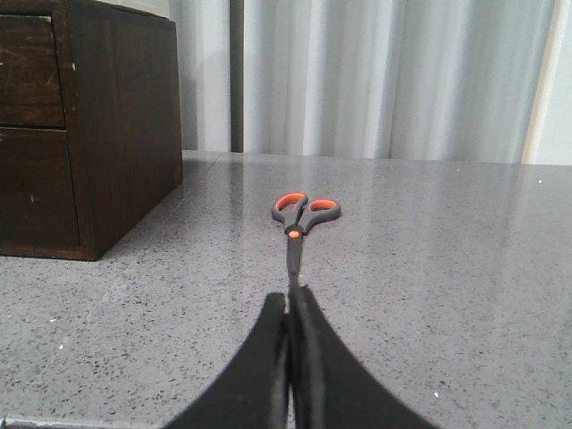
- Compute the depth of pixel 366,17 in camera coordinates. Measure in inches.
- 28.1 in
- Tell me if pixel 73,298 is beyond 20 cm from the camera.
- Yes
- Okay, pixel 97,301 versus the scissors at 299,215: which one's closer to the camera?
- Pixel 97,301
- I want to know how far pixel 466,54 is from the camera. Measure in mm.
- 730 mm
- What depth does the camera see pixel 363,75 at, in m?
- 0.743 m
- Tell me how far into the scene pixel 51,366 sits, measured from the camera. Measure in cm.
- 25.9 cm
